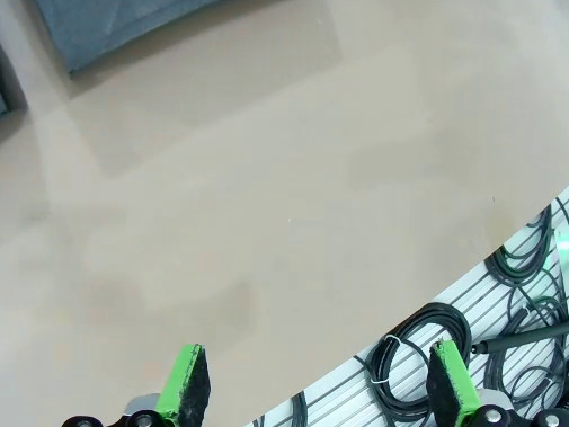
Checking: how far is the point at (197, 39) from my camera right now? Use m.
about 0.295 m
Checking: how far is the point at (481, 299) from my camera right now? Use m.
about 0.579 m
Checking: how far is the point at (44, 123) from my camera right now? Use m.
about 0.265 m
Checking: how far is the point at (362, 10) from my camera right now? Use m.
about 0.333 m
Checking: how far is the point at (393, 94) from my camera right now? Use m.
about 0.347 m
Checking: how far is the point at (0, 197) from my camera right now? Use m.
about 0.257 m
